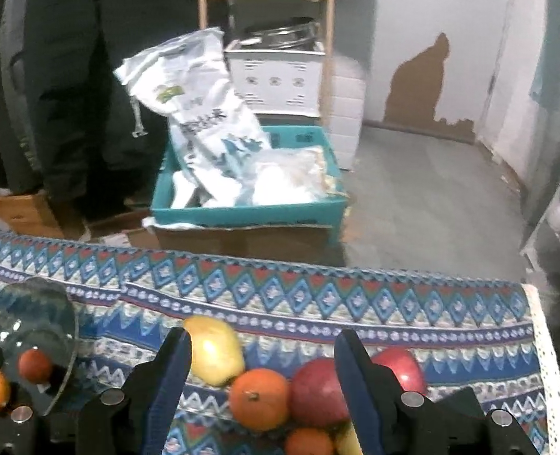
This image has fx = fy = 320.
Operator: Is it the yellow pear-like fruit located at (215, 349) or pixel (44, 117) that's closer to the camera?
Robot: The yellow pear-like fruit located at (215, 349).
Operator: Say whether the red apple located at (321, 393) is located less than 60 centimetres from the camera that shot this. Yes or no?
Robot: Yes.
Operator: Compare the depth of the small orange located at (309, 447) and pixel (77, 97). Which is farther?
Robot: Pixel (77, 97).
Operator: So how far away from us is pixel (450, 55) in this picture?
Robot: Approx. 127.5 centimetres.
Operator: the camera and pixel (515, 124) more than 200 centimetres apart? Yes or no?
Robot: No.
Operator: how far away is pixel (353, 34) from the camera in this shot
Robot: Approx. 89.9 centimetres.
